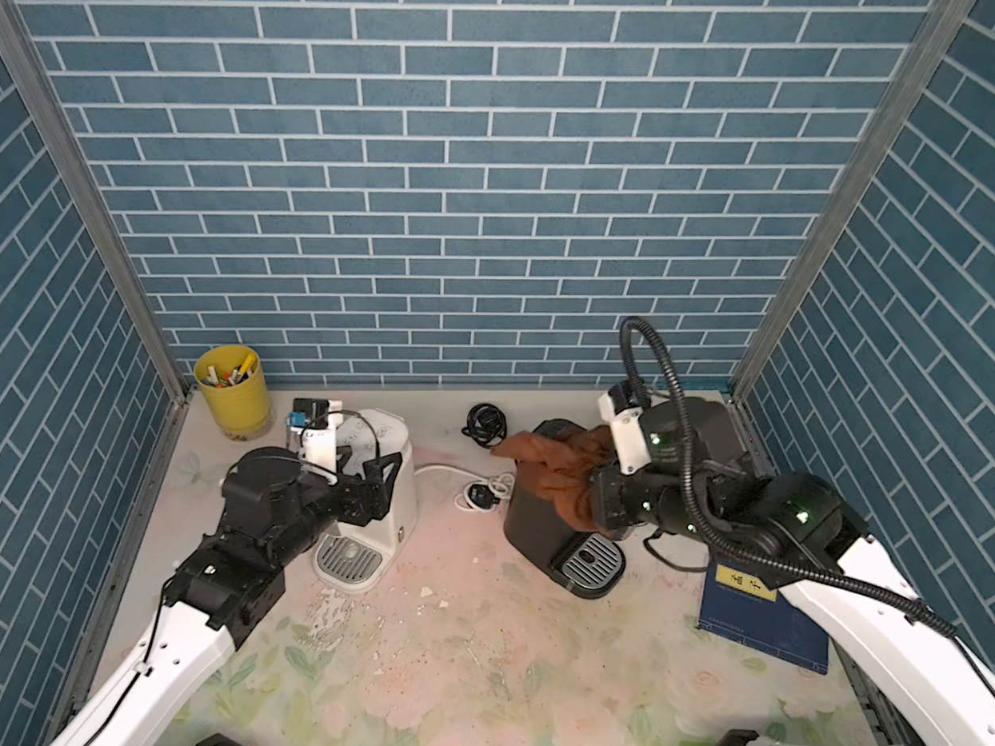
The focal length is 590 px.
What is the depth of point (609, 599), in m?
0.94
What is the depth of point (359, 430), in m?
0.85
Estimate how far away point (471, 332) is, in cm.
116.7
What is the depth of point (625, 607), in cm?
93.3
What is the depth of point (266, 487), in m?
0.52
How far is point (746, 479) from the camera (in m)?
0.48
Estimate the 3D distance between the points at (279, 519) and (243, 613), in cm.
8.8
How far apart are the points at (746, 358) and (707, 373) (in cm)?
7.9
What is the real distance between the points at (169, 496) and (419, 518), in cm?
45.5
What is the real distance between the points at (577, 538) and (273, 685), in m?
0.52
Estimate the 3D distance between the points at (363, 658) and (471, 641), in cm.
16.4
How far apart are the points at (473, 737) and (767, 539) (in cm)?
54.5
